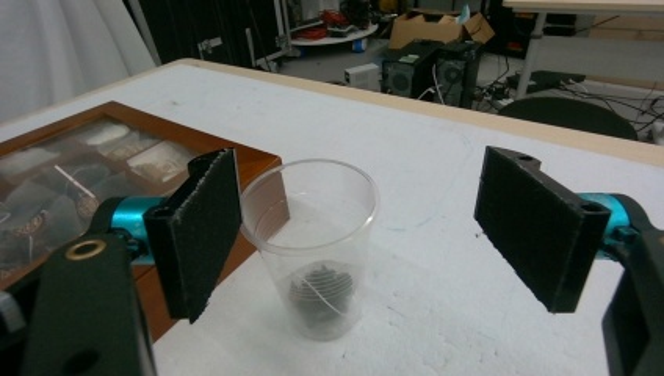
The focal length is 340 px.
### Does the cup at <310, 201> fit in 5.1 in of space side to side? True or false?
true

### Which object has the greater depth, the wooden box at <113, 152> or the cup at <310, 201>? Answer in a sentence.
The wooden box is the farther one.

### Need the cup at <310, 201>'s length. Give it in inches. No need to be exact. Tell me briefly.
Around 4 in, longest side.

